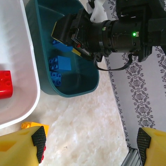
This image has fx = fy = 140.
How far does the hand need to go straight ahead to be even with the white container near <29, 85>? Looking down the gripper's axis, the fingertips are behind the white container near <29, 85> by 0.143 metres.
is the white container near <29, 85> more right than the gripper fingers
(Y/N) N
